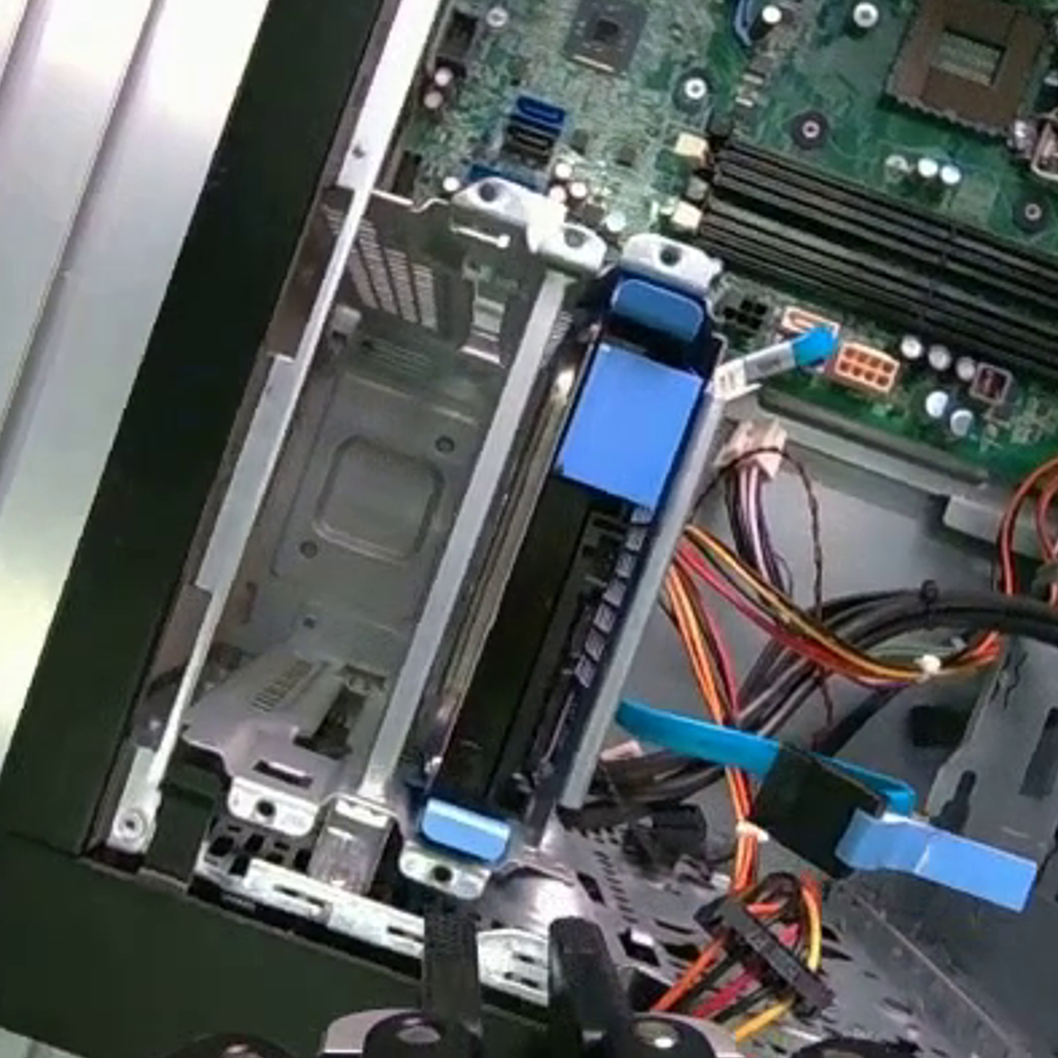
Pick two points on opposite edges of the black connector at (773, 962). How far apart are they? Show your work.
Physical span ≈ 2.6 cm
Opposite edges: (713, 905), (823, 1010)
Span in the image = √((823 - 713)² + (1010 - 905)²) = 152 px
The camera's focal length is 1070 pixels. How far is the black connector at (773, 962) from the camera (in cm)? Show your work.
Depth = focal length × physical span / span in the image = 1070 × 2.6 / 152 = 18.3 cm
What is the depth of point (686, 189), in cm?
33.1
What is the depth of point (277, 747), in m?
0.233
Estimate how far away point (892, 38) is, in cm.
33.4
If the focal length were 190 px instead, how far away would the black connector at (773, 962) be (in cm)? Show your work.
Depth = focal length × physical span / span in the image = 190 × 2.6 / 152 = 3.2 cm
